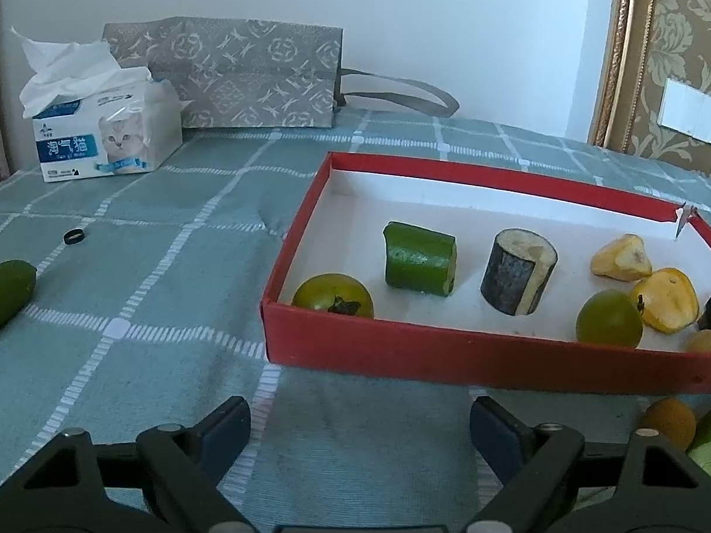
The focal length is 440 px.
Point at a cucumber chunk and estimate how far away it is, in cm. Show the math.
Position in the image: (418, 265)
Edges: (386, 253), (456, 266)
Size in pixels = √((456 − 386)² + (266 − 253)²) = 71 px
True size ≈ 3.6 cm
Distance from the camera = focal length × true size ÷ size in pixels = 440 × 3.6 ÷ 71 = 22.3 cm
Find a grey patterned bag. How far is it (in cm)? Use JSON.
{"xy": [242, 75], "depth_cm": 43.5}
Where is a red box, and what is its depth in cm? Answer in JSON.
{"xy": [483, 363], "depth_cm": 17.5}
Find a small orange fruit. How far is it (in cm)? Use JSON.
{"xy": [671, 421], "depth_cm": 14.8}
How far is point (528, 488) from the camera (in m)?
0.071
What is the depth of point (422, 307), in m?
0.228
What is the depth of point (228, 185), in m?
0.347
